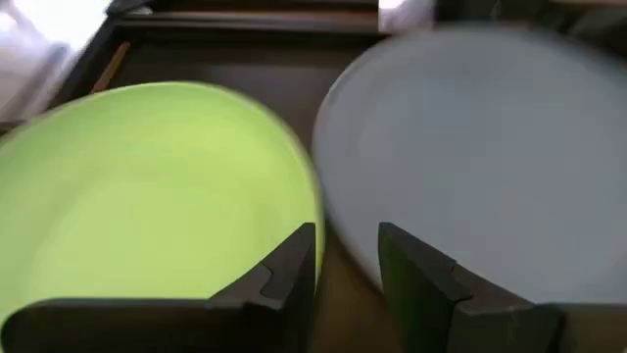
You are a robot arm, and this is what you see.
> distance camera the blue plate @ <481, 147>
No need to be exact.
9 in
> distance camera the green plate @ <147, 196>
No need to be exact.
9 in
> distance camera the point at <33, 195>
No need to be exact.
8 in
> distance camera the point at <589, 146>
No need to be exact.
9 in
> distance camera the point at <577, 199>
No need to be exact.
8 in
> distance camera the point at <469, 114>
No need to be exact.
10 in
